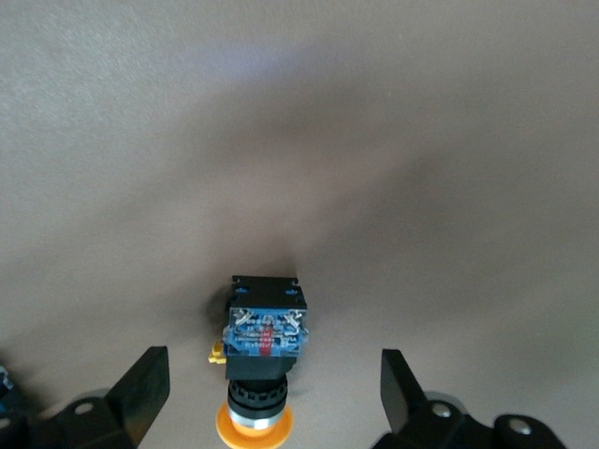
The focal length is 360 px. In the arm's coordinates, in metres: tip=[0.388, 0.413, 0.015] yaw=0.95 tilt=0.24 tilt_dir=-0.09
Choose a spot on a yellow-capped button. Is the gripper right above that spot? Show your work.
Yellow-capped button: at (265, 351)
Going straight down, the gripper lands at: (278, 357)
Offset right in the picture ≈ -0.005 m
Offset up in the picture ≈ 0.011 m
Picture right, in the arm's axes = (cos(yaw), sin(yaw)) = (cos(0.95), sin(0.95)) = (0.582, 0.813)
Picture up, in the arm's axes = (-sin(yaw), cos(yaw)) = (-0.813, 0.582)
Move = offset right × picture right + offset up × picture up = -0.005 × (0.582, 0.813) + 0.011 × (-0.813, 0.582) = (-0.012, 0.002) m
Goal = tip + move = (0.388, 0.413) + (-0.012, 0.002) = (0.376, 0.415) m
Distance to move = √((-0.012)² + 0.002²) = 0.012 m
Lined up (within 0.02 m)? 0.012 < 0.02, so yes
